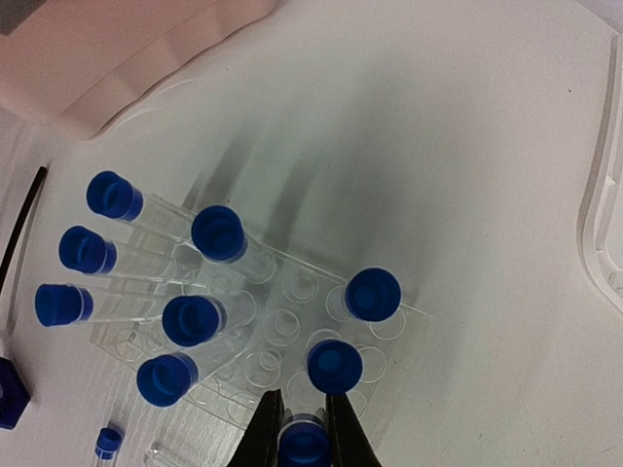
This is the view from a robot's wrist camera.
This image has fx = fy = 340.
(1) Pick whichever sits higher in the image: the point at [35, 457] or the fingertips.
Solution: The fingertips are higher in the image.
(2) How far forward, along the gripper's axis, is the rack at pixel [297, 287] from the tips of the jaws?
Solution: Looking down the gripper's axis, the fingertips are behind the rack at pixel [297, 287] by 2.9 in.
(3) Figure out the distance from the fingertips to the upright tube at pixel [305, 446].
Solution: The upright tube at pixel [305, 446] lies roughly 1.1 in from the fingertips.
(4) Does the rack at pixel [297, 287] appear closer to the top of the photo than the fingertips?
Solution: Yes.
